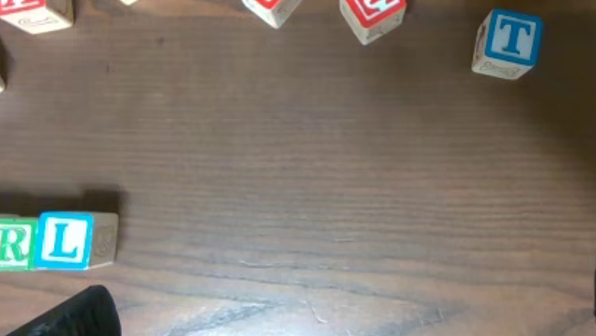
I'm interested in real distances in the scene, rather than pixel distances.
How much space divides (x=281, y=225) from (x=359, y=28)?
12.7 cm

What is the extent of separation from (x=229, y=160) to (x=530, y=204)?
187mm

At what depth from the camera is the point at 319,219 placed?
29.1 cm

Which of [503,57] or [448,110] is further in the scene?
[448,110]

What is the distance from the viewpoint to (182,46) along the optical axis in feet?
1.015

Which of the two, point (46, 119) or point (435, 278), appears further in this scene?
point (46, 119)

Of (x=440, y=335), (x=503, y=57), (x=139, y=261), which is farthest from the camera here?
(x=139, y=261)

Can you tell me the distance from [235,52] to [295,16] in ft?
0.146

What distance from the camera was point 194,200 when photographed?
0.986 feet

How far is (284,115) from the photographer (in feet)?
0.980

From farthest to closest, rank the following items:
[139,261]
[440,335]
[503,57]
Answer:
[139,261], [440,335], [503,57]

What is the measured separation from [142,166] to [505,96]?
9.08 inches

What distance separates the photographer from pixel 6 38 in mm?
323

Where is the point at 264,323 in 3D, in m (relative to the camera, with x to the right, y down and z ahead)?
(-0.019, 0.092, 0.289)

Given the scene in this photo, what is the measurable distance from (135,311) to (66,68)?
0.521ft

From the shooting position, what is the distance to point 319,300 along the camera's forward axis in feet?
0.940

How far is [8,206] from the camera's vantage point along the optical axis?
0.313m

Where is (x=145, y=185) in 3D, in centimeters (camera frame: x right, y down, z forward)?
(-9.3, 1.0, 30.5)

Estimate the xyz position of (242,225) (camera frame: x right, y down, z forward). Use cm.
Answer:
(-3.3, 3.4, 29.6)

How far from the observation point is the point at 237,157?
0.300 meters

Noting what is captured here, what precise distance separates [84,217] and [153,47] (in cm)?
11.3

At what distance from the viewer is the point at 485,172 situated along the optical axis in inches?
11.10

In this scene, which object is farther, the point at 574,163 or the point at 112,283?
the point at 112,283
